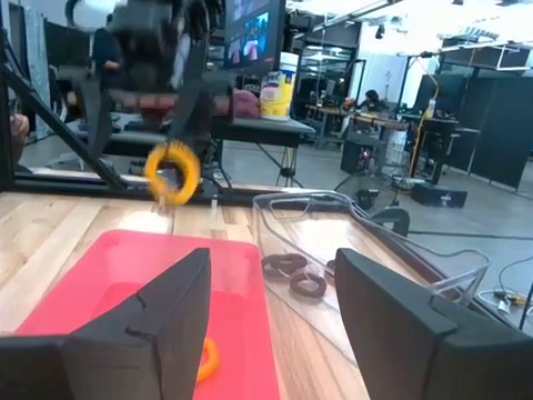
Input: Find the offset of the orange keychain at (x=207, y=372) from the fingertip point, expressed in the gripper frame. [cm] Roughly is fine.
Output: left: 4 / down: 20 / forward: 15
